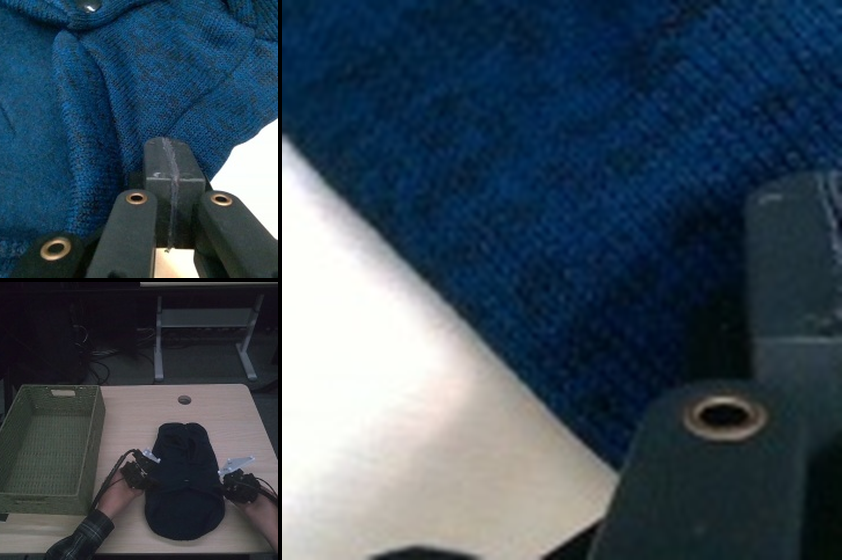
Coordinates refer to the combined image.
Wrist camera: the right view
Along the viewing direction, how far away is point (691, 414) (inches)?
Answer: 2.8 inches
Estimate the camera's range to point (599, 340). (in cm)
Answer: 9.9 centimeters
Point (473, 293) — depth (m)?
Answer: 0.114 meters
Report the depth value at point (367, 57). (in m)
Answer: 0.118 meters
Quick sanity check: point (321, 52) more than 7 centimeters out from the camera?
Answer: yes
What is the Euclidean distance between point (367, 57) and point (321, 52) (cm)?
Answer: 0.5 centimeters
